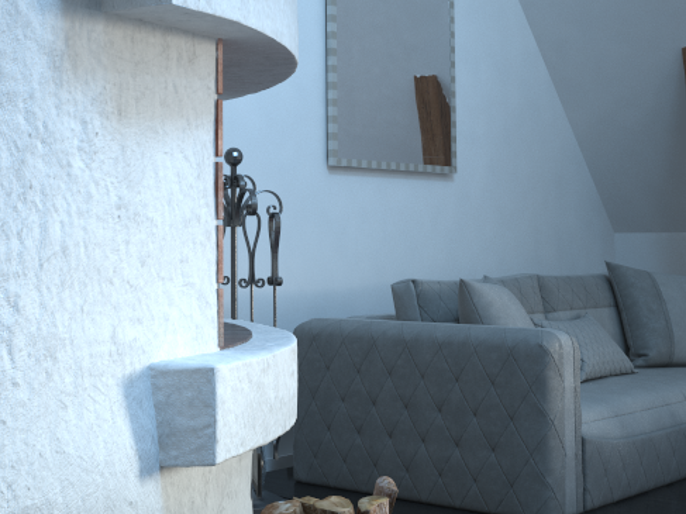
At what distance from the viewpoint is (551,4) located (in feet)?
21.5

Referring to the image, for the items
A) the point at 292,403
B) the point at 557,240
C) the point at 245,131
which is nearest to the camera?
the point at 292,403

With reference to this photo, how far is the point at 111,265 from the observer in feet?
8.17

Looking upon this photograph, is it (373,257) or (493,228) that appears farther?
(493,228)

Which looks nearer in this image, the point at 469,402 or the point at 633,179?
the point at 469,402

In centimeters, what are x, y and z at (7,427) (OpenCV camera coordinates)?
(-60, 30, 221)

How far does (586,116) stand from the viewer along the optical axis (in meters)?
6.95

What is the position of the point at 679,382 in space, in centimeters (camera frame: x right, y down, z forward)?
(135, 50, 529)

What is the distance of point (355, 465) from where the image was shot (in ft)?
15.1

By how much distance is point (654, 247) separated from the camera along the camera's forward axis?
732 centimetres

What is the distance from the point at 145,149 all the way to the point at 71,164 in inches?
9.1

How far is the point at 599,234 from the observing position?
7310 millimetres

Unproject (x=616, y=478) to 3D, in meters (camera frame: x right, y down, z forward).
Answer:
(0.93, 0.75, 4.50)

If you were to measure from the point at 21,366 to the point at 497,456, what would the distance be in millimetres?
2306

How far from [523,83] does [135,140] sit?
436 centimetres

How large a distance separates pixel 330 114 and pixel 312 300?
31.1 inches

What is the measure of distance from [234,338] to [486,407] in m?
1.38

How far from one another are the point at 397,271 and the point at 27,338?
3.55m

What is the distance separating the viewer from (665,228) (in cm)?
726

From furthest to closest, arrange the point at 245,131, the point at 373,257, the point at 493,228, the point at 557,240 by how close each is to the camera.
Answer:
the point at 557,240, the point at 493,228, the point at 373,257, the point at 245,131

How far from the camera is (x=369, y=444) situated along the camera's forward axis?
4.56 meters

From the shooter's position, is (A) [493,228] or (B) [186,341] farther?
(A) [493,228]

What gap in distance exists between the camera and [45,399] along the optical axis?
230 centimetres
